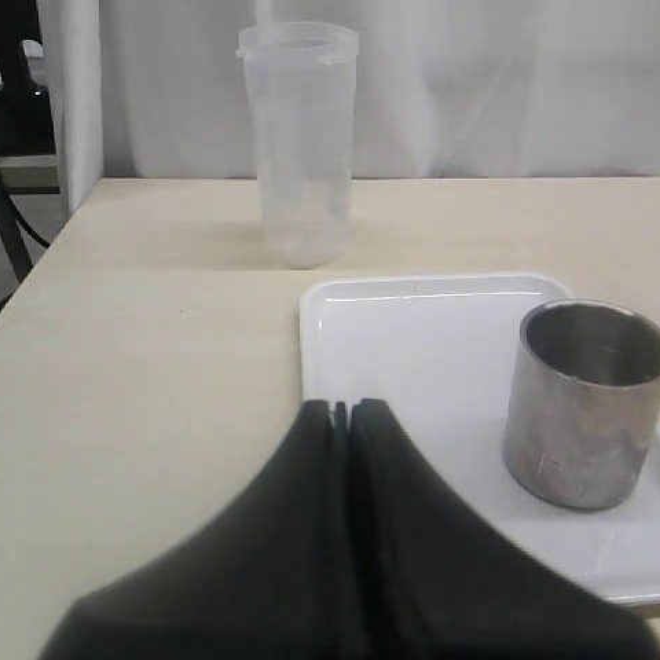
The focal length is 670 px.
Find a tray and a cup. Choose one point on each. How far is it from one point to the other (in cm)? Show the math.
Tray: at (428, 344), depth ≈ 45.3 cm
Cup: at (593, 363), depth ≈ 36.6 cm
Difference across the image ≈ 7.9 cm
Depth difference = 45.3 - 36.6 = 8.7 cm
Straight-line distance = √(difference across the image² + depth difference²) = √(7.9² + 8.7²) = 11.8 cm
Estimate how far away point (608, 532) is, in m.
0.330
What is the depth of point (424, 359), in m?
0.439
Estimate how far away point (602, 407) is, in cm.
31.3
